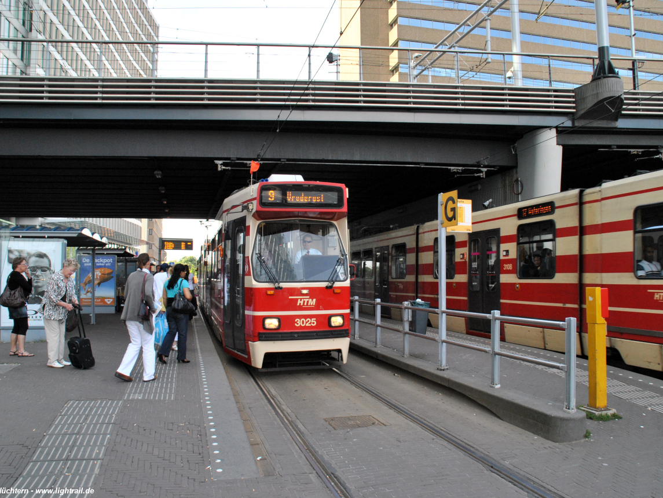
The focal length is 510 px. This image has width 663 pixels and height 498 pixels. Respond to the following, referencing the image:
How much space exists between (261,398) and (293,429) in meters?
1.61

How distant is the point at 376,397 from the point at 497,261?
5.63 m

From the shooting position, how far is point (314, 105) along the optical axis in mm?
15213

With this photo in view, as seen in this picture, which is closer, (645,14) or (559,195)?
(559,195)

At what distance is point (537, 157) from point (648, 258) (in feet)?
30.7

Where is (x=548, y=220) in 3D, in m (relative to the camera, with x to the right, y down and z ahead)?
(4.27, -0.57, 9.95)

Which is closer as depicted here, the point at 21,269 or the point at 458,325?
the point at 21,269

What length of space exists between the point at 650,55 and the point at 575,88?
58.9 meters

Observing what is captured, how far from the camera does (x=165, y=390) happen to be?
7.06 metres

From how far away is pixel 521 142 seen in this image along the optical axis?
1715 centimetres

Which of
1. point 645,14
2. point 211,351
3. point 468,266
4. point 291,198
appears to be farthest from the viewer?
point 645,14

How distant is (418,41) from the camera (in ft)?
186

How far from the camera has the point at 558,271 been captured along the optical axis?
380 inches

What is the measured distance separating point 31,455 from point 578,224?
8.82 m

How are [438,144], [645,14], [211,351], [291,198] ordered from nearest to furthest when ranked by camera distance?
[291,198] → [211,351] → [438,144] → [645,14]

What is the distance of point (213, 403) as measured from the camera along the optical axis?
21.1 ft

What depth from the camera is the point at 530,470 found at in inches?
183

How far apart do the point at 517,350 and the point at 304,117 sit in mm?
9535

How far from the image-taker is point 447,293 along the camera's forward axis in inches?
541

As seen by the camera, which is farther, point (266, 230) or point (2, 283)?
point (2, 283)

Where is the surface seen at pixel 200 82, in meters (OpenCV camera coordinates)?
(-3.95, -5.01, 15.31)

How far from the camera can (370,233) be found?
20.7 meters

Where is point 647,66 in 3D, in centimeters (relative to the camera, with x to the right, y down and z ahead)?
(3256, -1882, 5215)
